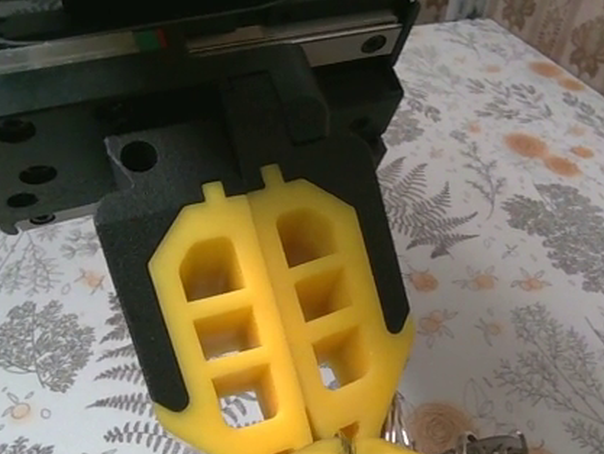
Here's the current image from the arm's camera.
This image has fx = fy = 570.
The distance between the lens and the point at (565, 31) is 27.3 in.
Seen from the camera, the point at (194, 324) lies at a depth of 3.9 in.
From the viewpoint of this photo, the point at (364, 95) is 5.6 in away.
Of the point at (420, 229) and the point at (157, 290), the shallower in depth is the point at (157, 290).
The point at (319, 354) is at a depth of 4.4 in.
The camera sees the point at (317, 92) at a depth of 4.3 in.
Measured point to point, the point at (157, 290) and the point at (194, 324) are 0.3 in apart.
